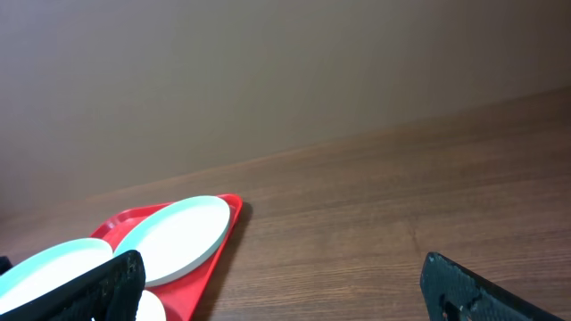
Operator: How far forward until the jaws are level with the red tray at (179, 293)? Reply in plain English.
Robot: The remaining forward travel before the fingers are even with the red tray is 17.6 centimeters.
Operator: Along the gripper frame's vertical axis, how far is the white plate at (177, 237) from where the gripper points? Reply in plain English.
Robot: The TCP, moving up or down in gripper coordinates to center on the white plate at (177, 237), needs to go 22.9 centimeters down.
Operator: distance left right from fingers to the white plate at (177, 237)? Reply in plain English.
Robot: The side offset from the fingertips to the white plate at (177, 237) works out to 16.8 centimeters to the left.
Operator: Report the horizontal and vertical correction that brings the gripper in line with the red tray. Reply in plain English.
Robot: To face the red tray head-on, the hand should translate 12.6 centimeters to the left and 22.1 centimeters down.
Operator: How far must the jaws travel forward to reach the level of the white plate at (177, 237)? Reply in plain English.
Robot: To be level with the white plate at (177, 237), the gripper must still advance 28.9 centimeters.
